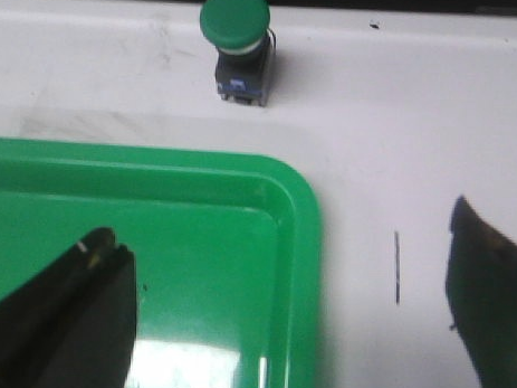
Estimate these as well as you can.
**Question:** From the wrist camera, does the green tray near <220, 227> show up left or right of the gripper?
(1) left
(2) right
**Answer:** 1

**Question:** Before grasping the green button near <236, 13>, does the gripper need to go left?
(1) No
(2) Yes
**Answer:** 2

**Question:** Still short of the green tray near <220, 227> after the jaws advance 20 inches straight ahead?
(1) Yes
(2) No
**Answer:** 2

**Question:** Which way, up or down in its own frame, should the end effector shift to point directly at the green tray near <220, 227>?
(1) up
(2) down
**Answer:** 2

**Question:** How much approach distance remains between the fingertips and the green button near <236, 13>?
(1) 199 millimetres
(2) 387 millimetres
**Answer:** 1

